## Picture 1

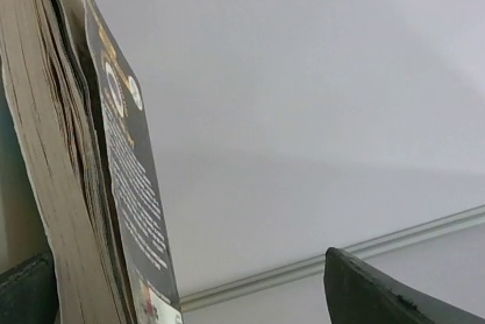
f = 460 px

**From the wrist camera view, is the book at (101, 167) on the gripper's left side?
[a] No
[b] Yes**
b

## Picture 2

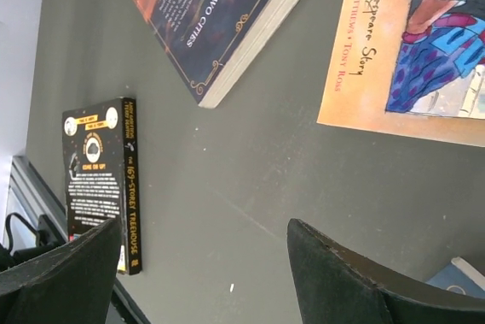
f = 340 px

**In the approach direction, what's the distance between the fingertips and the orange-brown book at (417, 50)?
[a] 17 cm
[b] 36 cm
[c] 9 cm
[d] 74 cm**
c

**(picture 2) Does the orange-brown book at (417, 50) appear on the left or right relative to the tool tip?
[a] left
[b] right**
b

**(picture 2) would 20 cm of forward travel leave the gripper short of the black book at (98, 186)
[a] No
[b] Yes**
a

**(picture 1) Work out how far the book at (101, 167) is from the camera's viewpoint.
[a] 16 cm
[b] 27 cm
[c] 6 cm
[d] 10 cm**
a

